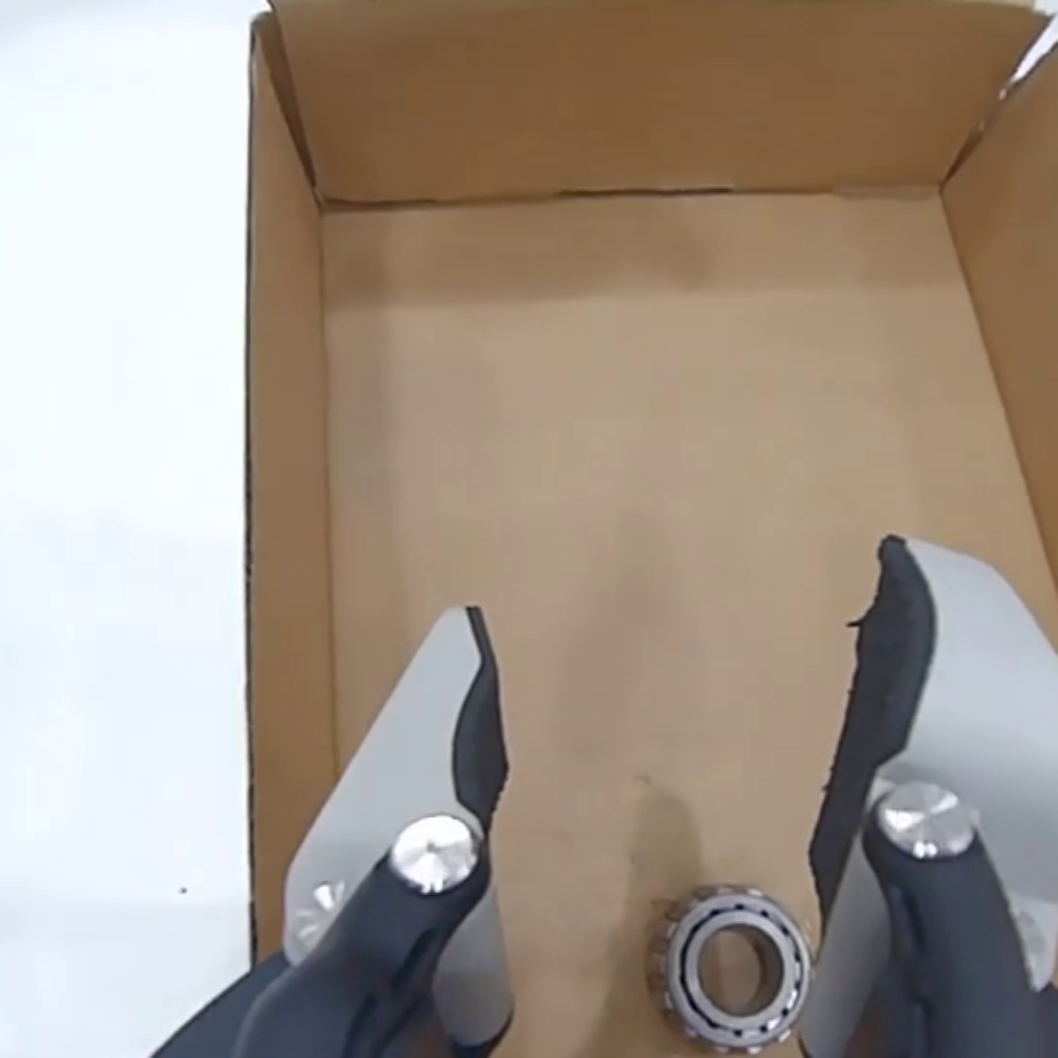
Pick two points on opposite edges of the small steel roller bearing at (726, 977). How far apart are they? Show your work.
Physical span ≈ 3.5 cm
Endpoints: (699, 1043), (762, 892)
Apparent span = sqrt((762 - 699)^2 + (1043 - 892)^2) = 164 px
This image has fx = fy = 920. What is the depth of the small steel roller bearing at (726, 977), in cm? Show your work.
Depth = focal length * physical span / apparent span = 920 * 3.5 / 164 = 19.6 cm
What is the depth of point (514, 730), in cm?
22.8
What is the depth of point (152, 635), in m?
0.231
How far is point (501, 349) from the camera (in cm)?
26.1
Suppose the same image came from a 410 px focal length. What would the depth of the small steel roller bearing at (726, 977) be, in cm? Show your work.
Depth = focal length * physical span / apparent span = 410 * 3.5 / 164 = 8.8 cm
